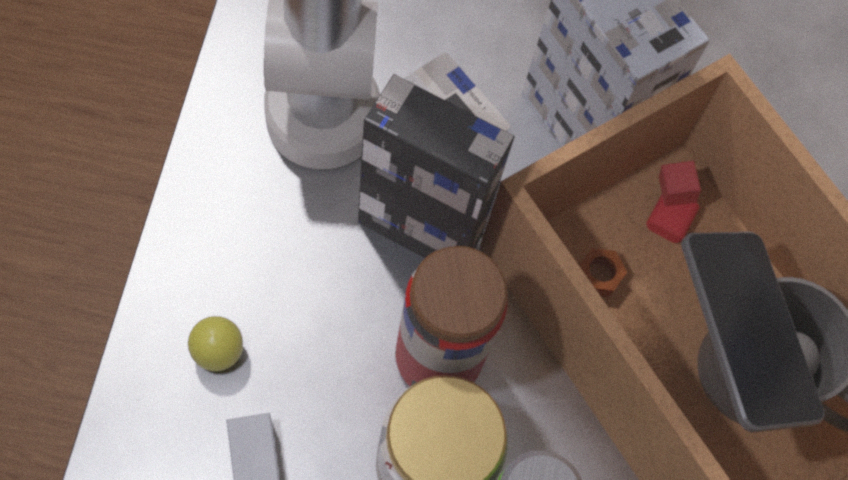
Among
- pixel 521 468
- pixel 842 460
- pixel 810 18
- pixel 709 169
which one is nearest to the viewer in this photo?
pixel 521 468

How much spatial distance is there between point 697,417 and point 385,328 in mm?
240

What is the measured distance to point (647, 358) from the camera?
87.1 centimetres

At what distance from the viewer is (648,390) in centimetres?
74.0

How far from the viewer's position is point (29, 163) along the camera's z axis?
6.159 feet

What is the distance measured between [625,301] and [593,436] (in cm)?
10.8

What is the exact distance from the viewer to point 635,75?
30.36 inches

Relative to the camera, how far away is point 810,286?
2.681 ft

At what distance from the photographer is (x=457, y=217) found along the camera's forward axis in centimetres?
79.4

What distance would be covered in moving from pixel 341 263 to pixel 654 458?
27.2 cm

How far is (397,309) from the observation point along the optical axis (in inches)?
34.40

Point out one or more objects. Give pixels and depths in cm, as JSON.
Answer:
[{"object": "phone", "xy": [752, 331], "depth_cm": 77.7}, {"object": "jar", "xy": [450, 315], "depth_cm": 71.6}]

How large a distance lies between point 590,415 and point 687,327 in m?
0.104

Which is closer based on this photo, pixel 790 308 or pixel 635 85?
pixel 635 85

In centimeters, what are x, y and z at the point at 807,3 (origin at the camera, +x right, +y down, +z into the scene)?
(33.1, -20.4, 100.4)

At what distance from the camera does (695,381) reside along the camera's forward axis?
2.846ft

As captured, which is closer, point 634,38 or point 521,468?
point 521,468

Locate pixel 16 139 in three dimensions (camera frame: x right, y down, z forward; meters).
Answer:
(-0.663, -0.164, 1.891)
